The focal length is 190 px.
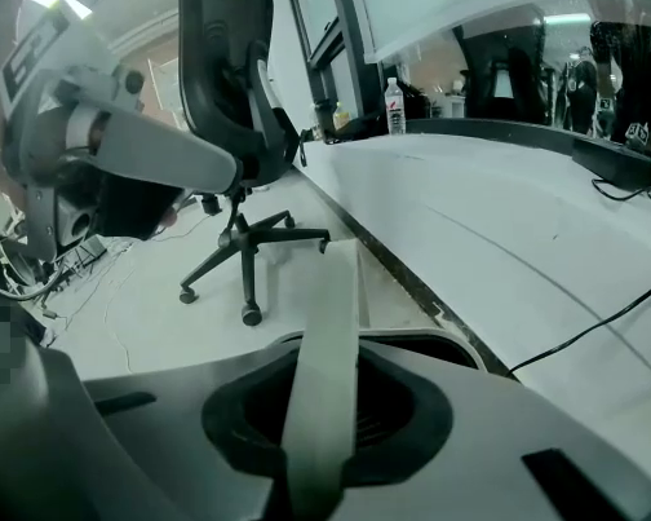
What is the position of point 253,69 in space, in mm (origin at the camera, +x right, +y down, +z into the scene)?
(-192, -488, 352)

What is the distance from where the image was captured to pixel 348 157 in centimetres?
61.4

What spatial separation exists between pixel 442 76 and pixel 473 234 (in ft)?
2.503

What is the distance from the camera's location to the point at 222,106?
349mm

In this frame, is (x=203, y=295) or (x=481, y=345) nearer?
(x=481, y=345)

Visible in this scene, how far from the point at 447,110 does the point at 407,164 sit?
58.0 centimetres

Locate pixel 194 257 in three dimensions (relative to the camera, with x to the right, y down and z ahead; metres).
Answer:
(-0.802, -0.003, 1.074)

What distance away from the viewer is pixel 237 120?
1.281ft

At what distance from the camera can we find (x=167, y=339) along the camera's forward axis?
0.601 metres

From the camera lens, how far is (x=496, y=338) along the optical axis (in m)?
0.253

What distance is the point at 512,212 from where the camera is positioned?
17.9cm

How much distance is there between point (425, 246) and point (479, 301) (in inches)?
6.19

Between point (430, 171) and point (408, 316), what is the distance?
36.2 centimetres

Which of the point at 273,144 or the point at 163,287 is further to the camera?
the point at 163,287

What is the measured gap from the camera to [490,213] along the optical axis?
0.694ft

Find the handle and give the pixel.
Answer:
[326,338]

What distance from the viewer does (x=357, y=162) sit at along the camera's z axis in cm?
56.3

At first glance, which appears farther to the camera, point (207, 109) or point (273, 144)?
point (273, 144)
